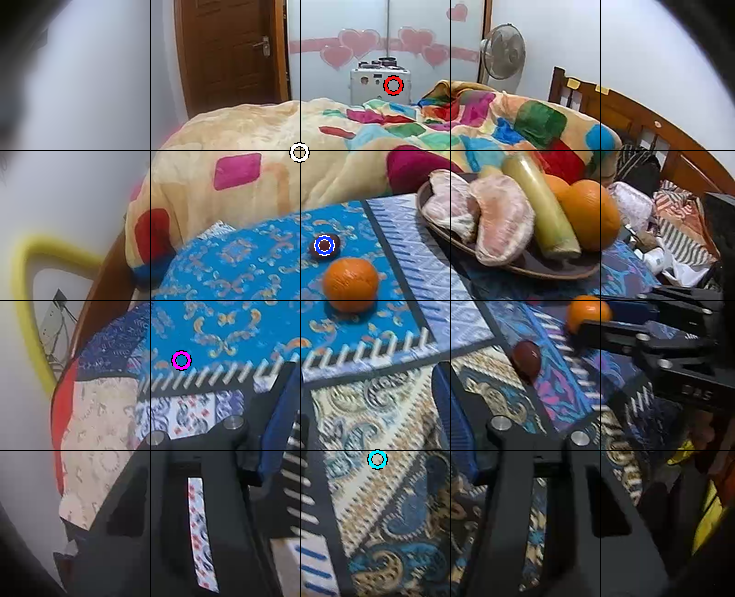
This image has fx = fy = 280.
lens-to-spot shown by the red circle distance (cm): 132
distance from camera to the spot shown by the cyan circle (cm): 12
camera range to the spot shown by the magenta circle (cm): 16
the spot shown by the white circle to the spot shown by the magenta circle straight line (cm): 42
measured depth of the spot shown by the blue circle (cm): 22
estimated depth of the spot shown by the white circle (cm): 45
